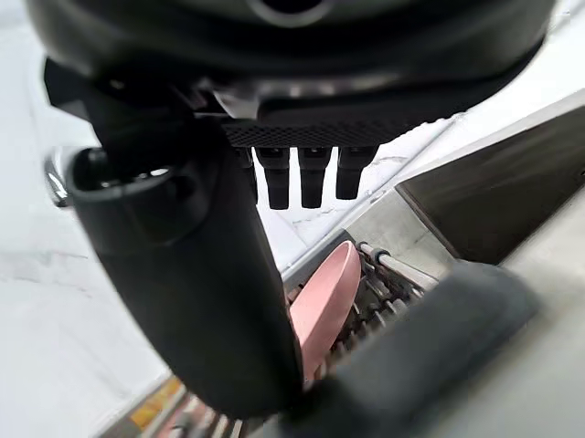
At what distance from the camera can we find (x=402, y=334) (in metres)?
0.07

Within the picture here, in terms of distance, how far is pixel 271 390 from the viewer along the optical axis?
0.08 metres

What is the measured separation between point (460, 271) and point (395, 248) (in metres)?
0.33

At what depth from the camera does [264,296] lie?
0.07 m

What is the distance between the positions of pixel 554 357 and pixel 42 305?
74.2cm

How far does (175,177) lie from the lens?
50 mm

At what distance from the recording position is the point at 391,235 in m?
0.39

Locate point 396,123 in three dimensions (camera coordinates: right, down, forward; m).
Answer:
(0.024, -0.023, 0.065)

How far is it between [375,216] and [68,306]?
598 mm

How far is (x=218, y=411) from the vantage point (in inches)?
3.14

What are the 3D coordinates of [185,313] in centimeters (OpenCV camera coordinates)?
(-2.4, 2.0, 5.9)

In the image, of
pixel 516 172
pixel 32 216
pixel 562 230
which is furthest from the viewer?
pixel 32 216

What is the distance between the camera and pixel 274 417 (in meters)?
0.08

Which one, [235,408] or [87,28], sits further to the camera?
[235,408]

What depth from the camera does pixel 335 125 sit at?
0.07m

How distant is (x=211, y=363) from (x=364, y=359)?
1.62 inches

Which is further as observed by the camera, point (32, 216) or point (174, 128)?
point (32, 216)

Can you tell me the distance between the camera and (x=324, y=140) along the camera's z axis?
76mm

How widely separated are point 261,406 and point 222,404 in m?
0.01

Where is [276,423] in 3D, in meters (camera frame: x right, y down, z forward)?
(-0.006, 0.060, 0.081)

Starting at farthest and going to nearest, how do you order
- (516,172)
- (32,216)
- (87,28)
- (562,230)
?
(32,216) → (516,172) → (562,230) → (87,28)

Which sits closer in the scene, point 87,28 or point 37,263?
point 87,28
